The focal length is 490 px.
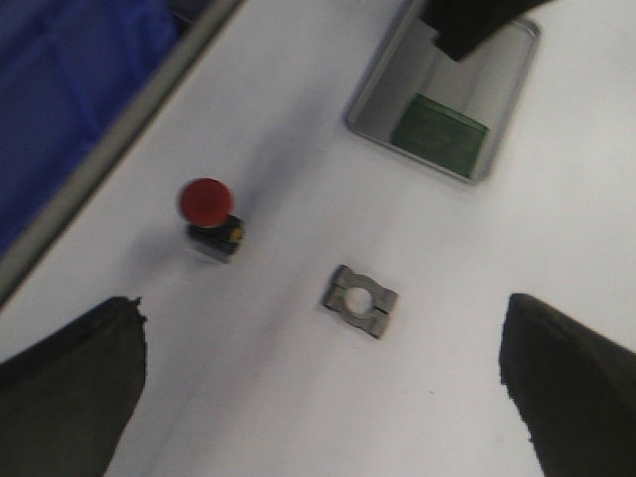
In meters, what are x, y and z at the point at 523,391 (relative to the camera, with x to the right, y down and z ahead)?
(0.038, 0.028, 0.093)

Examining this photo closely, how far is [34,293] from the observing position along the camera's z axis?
388 millimetres

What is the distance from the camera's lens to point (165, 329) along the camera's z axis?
0.384 meters

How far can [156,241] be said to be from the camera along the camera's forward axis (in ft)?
1.348

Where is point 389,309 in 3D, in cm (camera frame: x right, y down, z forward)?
(5.6, 5.6, 38.8)

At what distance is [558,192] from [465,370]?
19.7 cm

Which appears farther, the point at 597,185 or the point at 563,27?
the point at 563,27

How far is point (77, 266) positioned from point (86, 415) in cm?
35.4

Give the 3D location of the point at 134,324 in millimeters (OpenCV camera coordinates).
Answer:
(-34, 16, 92)

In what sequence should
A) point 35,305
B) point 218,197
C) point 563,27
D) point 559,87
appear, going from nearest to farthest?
point 218,197
point 35,305
point 559,87
point 563,27

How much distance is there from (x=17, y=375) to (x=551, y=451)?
0.273 ft

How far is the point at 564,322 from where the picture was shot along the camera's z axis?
0.084 m

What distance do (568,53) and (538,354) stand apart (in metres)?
0.548

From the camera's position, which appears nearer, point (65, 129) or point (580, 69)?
point (65, 129)

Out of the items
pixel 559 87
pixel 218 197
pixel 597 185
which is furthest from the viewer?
pixel 559 87

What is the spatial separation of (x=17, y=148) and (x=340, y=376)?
278mm

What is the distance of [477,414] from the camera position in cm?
37.2

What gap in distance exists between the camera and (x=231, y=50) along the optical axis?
19.73 inches

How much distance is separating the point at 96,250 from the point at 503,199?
0.359 meters

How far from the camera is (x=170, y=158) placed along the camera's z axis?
0.445 m

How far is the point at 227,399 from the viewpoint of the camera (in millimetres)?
366

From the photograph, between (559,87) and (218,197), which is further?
(559,87)

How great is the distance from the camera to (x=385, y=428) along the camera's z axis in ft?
1.197
